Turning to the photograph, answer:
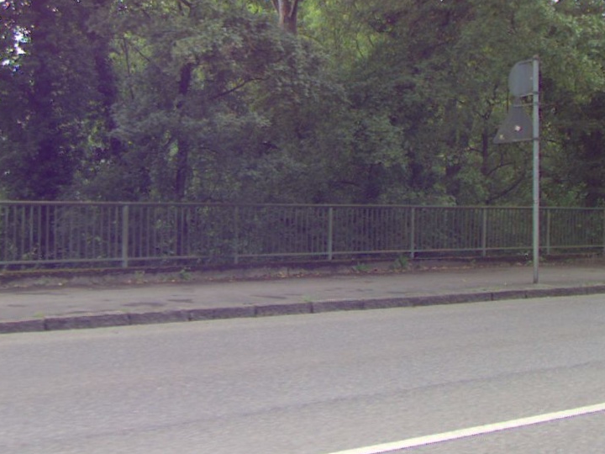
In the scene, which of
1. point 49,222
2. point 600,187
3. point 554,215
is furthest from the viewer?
point 600,187

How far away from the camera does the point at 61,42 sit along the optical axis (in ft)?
54.3

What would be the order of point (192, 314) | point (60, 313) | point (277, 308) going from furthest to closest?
point (277, 308)
point (192, 314)
point (60, 313)

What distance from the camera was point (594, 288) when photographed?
14.8 m

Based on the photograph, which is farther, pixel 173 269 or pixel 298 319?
pixel 173 269

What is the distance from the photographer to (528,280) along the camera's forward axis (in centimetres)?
1434

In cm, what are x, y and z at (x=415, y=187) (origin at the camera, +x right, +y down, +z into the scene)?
(255, -92, 2057)

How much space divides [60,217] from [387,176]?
6.99 metres

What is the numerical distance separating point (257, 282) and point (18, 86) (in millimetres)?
8041

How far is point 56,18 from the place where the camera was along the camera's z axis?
16294 millimetres

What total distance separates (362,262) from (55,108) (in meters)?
6.78

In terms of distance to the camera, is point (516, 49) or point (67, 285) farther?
point (516, 49)

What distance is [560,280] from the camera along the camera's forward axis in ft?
48.2

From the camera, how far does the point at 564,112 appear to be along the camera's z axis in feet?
76.9

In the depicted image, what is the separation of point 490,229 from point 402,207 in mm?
2188

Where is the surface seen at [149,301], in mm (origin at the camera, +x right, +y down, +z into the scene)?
(-1810, 858, 9704)

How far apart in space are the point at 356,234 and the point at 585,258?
585cm

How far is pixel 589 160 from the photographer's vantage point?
2297cm

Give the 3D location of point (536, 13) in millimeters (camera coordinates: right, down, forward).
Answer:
(3883, -3529, 15155)

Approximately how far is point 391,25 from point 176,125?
6257mm

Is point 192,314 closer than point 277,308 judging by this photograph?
Yes

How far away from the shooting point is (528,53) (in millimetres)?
14790

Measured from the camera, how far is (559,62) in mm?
15877
